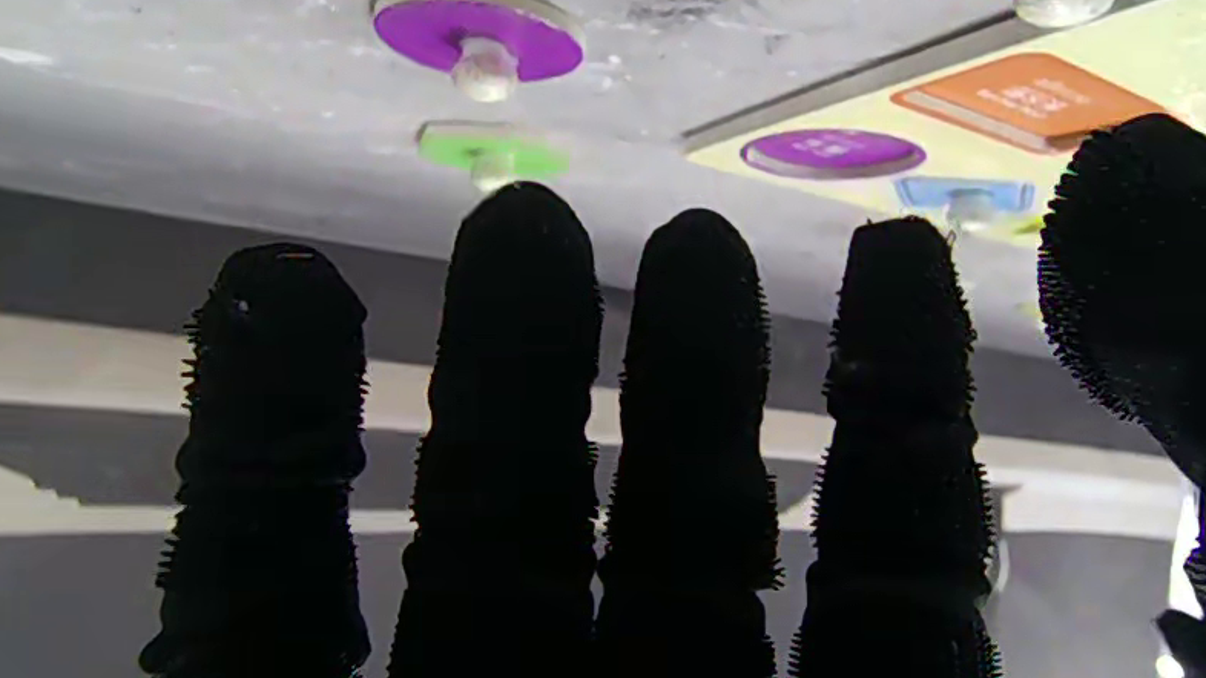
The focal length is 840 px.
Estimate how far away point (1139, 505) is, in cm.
107.4
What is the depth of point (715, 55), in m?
0.179
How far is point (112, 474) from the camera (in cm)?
40.9
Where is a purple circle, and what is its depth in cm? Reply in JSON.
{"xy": [425, 26], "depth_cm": 16.8}
